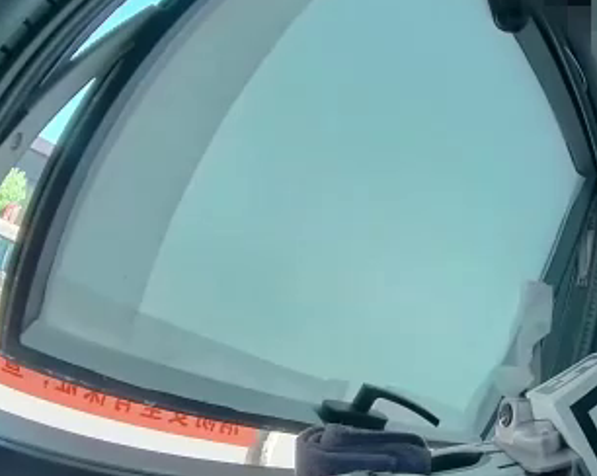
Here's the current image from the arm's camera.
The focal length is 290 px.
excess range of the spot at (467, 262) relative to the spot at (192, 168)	150 mm
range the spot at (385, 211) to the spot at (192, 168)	231 mm
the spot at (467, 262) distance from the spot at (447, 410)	306 mm
